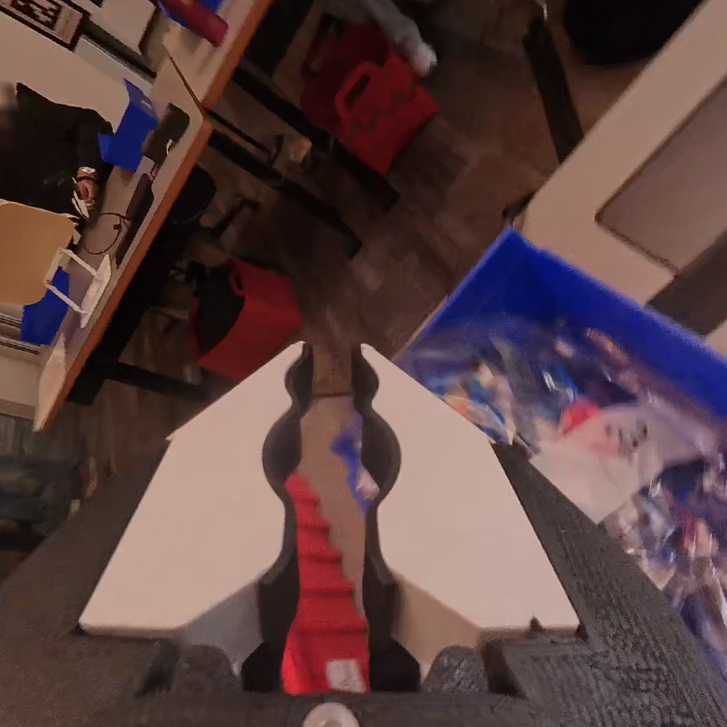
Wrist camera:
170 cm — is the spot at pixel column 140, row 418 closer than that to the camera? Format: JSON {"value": false}
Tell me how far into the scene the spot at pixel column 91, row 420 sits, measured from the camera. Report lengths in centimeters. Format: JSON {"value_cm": 339.5}
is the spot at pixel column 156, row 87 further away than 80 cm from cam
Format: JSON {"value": true}
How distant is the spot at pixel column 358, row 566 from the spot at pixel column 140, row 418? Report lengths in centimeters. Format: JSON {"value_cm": 274.6}
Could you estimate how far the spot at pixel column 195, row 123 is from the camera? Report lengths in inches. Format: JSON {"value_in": 52.2}
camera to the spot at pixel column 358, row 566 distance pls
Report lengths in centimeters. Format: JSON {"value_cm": 42.1}
